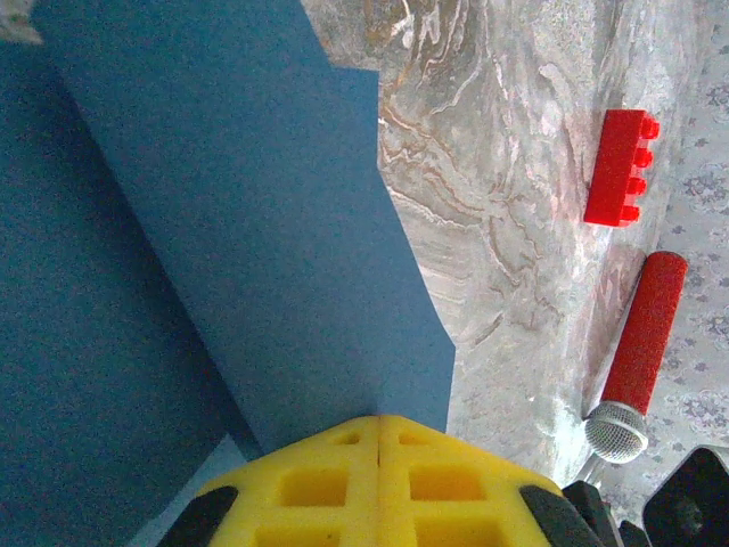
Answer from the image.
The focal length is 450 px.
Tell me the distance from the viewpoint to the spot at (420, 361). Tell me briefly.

9.7 centimetres.

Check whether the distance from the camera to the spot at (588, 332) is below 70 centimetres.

Yep.

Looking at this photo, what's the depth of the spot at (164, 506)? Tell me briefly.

That's 7.5 centimetres.

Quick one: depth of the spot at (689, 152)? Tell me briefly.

That's 58.4 centimetres.

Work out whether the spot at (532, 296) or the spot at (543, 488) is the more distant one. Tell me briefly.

That's the spot at (532, 296).

